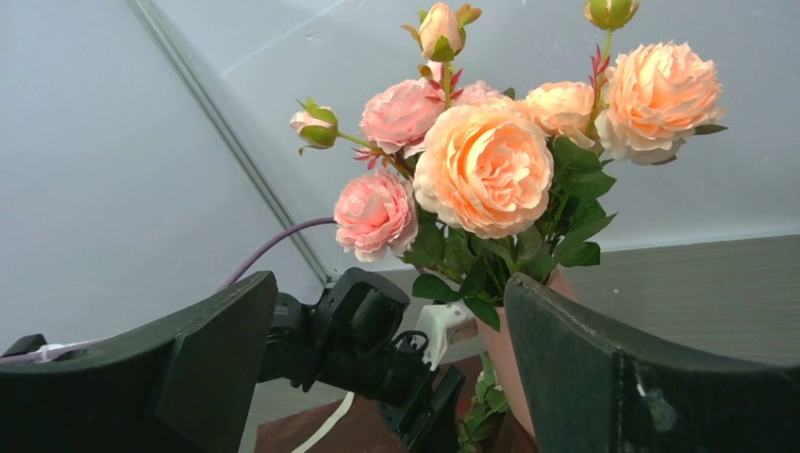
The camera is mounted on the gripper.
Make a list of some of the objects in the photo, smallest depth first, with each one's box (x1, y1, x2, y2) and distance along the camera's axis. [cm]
peach artificial flower: [413, 100, 554, 239], 21.3 cm
peach artificial flower: [418, 2, 463, 59], 22.1 cm
peach artificial flower: [595, 42, 724, 165], 23.4 cm
peach artificial flower: [290, 107, 337, 149], 25.9 cm
peach artificial flower: [425, 60, 444, 82], 26.4 cm
peach artificial flower: [452, 80, 507, 107], 26.7 cm
peach artificial flower: [359, 78, 444, 154], 27.0 cm
peach artificial flower: [524, 81, 595, 149], 27.5 cm
peach artificial flower: [334, 168, 418, 262], 28.6 cm
pink flower vase: [477, 269, 576, 440], 37.7 cm

